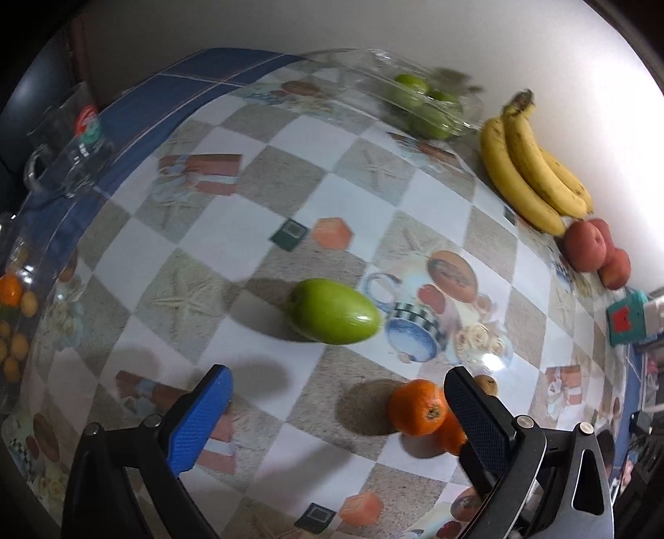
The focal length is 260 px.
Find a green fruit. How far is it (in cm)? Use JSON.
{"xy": [326, 311], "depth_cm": 13.3}
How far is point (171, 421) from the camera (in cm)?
6.3
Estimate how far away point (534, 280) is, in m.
0.214
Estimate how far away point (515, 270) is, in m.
0.211
